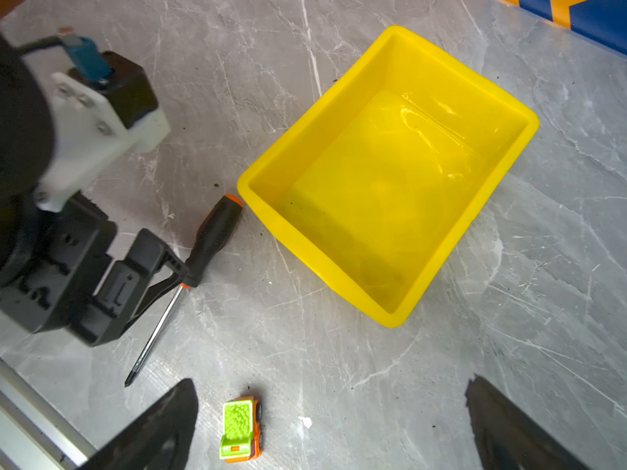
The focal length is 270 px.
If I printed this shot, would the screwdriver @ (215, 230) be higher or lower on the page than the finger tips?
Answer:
higher
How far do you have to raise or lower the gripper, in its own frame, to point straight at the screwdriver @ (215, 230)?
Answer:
down 1.1 in
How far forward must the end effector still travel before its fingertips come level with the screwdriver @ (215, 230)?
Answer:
7.3 in
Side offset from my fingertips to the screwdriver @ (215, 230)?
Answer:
left 4.8 in
